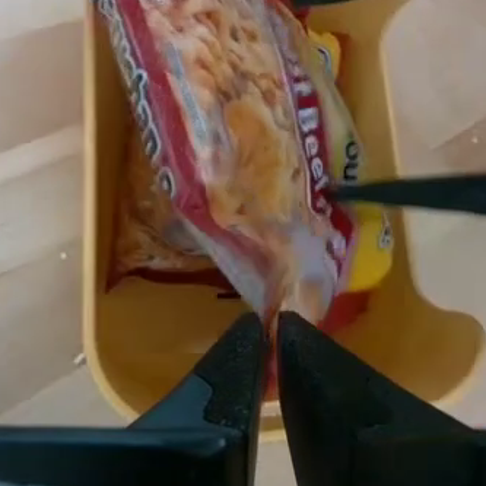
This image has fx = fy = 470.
Query: The crinkly orange plastic ramen packet seen at [248, 137] is the target. How far do I shift sideways and vertically to align?
Result: Left 0.1 in / up 1.5 in
Query: The crinkly orange plastic ramen packet seen at [248, 137]: how far in front of the fingers, along the direction the hand points?
Result: 1.5 in
